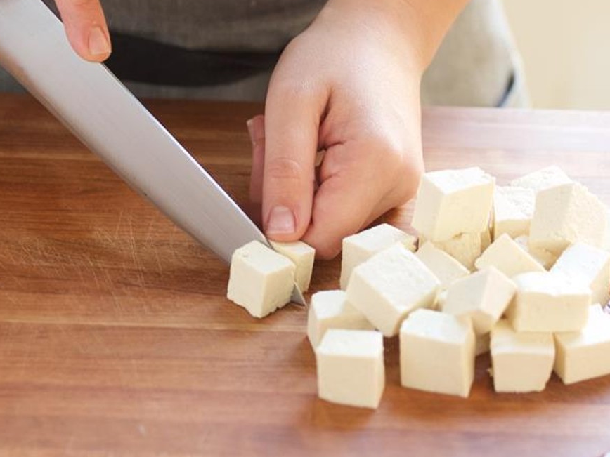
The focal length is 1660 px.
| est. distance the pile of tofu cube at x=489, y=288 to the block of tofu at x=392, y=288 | 3.4 cm |
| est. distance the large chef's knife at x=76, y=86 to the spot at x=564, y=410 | 21.3 cm |
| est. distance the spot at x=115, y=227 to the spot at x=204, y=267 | 4.3 cm |
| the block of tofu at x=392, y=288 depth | 57.6 cm |
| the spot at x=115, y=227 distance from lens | 64.1 cm |
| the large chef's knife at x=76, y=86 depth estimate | 62.2 cm |
